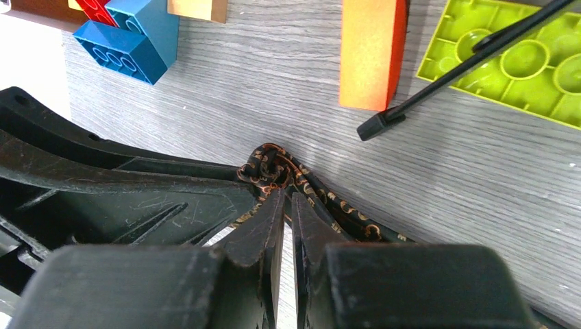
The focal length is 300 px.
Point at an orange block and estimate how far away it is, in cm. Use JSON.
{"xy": [374, 17], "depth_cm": 12.2}
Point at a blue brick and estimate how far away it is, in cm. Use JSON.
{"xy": [122, 49], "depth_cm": 20.5}
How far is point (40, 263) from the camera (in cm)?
11.7
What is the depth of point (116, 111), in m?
0.324
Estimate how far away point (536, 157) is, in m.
0.113
